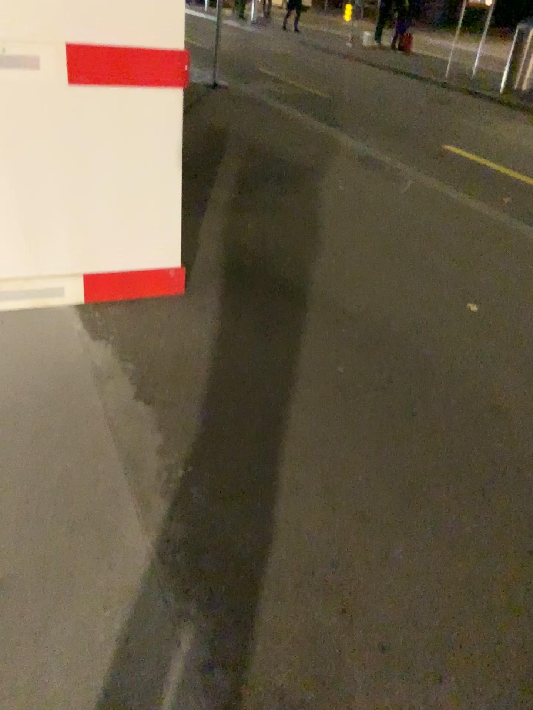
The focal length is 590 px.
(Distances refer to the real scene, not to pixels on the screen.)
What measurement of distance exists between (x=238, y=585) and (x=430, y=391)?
4.17ft

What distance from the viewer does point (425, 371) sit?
2602 millimetres

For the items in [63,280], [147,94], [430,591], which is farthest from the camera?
[63,280]

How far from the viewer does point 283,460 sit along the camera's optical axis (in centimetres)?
202

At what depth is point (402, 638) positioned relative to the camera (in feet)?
4.90

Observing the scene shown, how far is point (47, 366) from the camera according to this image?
2266mm

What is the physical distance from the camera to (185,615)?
147 cm

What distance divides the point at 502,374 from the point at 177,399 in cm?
148

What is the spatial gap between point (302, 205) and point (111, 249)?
217 centimetres

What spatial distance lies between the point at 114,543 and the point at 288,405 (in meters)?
0.88

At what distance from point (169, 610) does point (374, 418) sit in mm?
1112

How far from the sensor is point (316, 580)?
5.28 feet

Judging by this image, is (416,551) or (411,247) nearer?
(416,551)

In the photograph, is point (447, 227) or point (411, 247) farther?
point (447, 227)

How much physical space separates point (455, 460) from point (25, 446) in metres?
1.49

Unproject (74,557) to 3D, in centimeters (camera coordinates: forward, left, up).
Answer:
(157, 51, -56)

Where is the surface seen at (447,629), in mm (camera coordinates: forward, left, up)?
(1536, -476, -740)

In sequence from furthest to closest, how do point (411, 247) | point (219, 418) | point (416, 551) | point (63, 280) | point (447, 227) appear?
point (447, 227)
point (411, 247)
point (63, 280)
point (219, 418)
point (416, 551)

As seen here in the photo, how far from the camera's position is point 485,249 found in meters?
4.19

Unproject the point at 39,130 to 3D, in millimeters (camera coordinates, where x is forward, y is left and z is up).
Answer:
(2375, 918, 880)

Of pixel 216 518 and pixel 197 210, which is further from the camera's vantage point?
pixel 197 210

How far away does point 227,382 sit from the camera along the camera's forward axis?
2.34m

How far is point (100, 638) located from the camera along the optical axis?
4.59 ft
